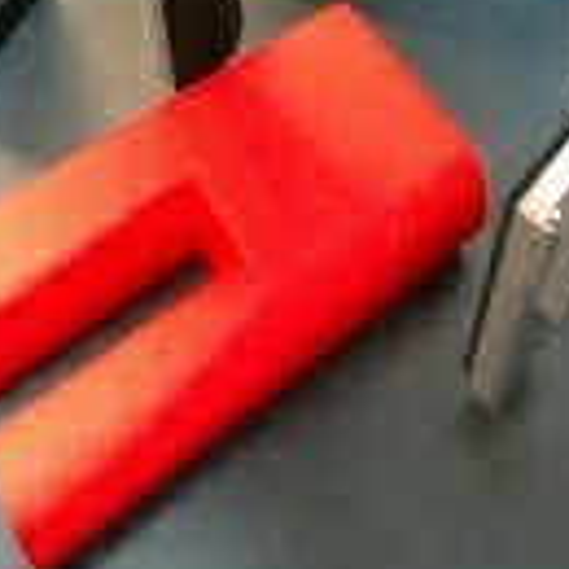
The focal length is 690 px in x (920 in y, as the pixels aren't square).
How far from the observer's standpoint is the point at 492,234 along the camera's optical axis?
0.503 ft

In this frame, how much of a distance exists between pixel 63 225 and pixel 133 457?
0.124 feet

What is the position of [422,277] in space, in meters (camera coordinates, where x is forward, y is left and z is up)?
(0.139, -0.028, 0.001)

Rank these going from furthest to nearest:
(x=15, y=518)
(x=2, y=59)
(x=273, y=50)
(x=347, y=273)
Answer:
(x=2, y=59) > (x=273, y=50) > (x=347, y=273) > (x=15, y=518)

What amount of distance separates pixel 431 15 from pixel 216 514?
12.1cm

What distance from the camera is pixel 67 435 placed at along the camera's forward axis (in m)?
0.11

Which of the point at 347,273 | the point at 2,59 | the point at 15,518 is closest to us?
the point at 15,518

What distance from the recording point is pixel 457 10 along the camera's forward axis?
0.19m

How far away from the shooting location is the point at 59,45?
18.2cm

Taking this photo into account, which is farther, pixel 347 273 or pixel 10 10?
pixel 10 10

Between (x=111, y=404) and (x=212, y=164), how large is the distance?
4.3 cm

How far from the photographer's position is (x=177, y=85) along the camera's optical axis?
6.59 inches

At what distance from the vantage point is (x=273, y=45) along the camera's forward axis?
0.15 meters

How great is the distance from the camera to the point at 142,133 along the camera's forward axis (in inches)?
5.50

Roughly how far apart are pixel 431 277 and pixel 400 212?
21 mm

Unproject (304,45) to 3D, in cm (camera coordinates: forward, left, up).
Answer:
(15.2, -0.4, 3.9)

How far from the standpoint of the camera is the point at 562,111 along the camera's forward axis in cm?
17.1

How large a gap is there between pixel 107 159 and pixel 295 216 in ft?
0.13

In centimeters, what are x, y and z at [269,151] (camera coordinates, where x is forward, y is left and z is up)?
(13.7, 0.3, 2.0)

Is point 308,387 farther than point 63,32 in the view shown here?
No

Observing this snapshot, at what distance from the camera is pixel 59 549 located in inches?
4.36

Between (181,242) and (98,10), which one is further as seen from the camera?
(98,10)
